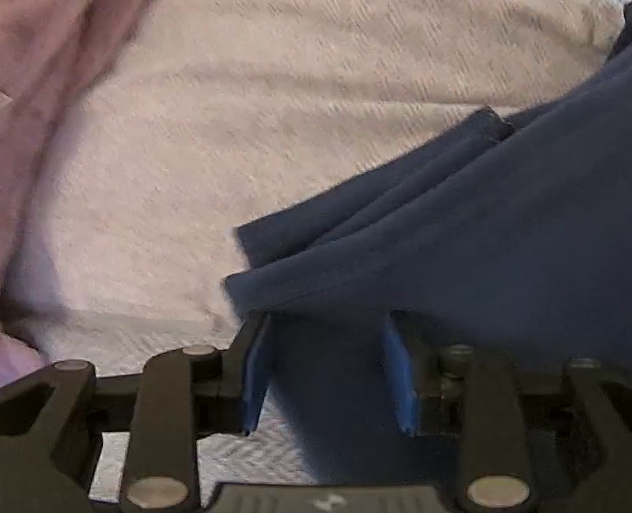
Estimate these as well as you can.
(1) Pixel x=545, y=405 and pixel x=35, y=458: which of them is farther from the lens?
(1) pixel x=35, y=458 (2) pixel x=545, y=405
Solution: (2) pixel x=545, y=405
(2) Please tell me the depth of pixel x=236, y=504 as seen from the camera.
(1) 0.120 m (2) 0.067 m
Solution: (2) 0.067 m
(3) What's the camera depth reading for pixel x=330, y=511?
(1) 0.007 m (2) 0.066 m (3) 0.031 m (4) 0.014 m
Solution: (2) 0.066 m
